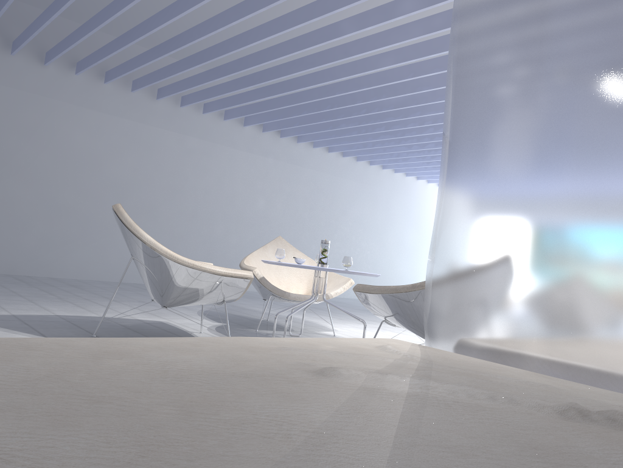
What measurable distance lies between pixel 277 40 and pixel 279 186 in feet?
9.03

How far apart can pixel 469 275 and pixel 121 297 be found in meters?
4.50

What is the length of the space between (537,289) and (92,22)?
508 centimetres

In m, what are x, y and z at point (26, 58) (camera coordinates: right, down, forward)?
(-3.26, -2.01, 6.17)

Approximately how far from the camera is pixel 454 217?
56.7 inches

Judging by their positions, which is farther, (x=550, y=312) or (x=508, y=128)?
(x=508, y=128)

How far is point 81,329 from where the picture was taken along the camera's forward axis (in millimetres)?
3177

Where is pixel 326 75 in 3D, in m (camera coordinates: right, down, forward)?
(0.16, -1.67, 5.69)

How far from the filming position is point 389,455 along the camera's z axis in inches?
18.7

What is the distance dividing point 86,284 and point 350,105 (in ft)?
12.0

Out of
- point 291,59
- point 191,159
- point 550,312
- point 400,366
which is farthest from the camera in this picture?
point 191,159

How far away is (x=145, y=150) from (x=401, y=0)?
14.0ft

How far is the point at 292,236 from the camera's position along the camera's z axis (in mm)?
8823

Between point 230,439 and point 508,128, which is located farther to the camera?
point 508,128

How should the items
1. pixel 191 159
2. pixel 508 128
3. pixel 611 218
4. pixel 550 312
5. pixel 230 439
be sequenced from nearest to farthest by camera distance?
pixel 230 439
pixel 611 218
pixel 550 312
pixel 508 128
pixel 191 159

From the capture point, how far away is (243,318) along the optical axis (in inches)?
186

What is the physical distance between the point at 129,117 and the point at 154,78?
31.5 inches

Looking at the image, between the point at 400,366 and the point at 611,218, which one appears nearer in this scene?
the point at 400,366

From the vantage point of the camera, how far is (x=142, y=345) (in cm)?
83

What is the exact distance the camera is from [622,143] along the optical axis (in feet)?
3.69

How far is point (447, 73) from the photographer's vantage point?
1.48 meters

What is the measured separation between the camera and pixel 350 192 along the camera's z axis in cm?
964

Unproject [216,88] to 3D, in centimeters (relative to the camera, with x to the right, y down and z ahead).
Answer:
(-118, -181, 672)
